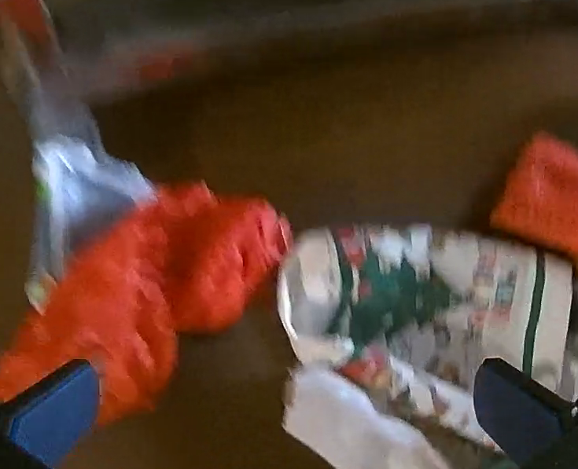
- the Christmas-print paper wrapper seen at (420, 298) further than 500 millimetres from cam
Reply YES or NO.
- NO
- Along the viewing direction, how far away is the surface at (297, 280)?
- 305 millimetres
